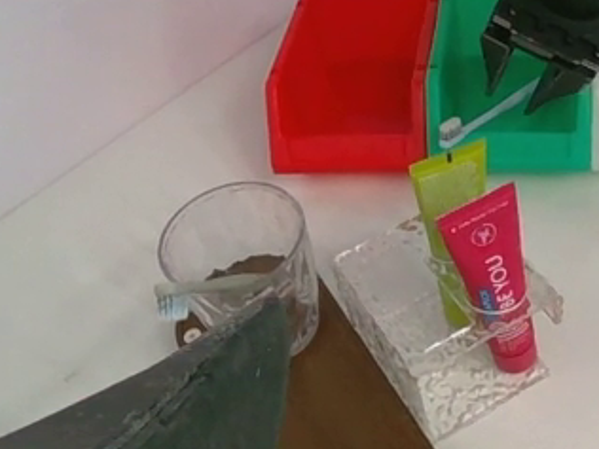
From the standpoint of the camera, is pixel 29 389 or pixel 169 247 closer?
pixel 169 247

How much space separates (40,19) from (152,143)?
13.3 centimetres

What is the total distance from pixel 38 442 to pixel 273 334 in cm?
5.5

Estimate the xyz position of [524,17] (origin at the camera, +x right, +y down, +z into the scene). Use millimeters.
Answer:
(139, -129, 489)

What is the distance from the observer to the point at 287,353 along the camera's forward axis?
152 mm

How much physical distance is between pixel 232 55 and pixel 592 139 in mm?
371

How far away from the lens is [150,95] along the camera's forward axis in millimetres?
760

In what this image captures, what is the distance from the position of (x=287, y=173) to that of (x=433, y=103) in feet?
0.465

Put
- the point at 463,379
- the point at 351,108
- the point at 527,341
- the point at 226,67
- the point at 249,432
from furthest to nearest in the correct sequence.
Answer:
the point at 226,67
the point at 351,108
the point at 463,379
the point at 527,341
the point at 249,432

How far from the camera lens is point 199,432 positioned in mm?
108

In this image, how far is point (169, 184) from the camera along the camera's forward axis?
703mm

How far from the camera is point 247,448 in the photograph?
127mm

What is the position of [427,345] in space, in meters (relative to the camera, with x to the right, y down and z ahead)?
(0.084, 0.079, 0.528)

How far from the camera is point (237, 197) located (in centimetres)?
51.0

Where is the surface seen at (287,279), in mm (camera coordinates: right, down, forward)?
(-4, 31, 479)

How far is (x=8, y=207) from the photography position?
28.27 inches

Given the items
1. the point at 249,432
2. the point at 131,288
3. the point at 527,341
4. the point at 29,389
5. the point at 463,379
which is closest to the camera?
the point at 249,432

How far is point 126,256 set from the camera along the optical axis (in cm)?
65.9

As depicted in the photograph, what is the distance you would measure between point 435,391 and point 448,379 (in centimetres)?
1.1

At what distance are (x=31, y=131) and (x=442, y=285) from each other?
1.202 feet

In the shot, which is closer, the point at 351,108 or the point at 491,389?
the point at 491,389

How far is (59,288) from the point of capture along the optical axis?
0.654 metres

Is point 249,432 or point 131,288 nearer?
point 249,432
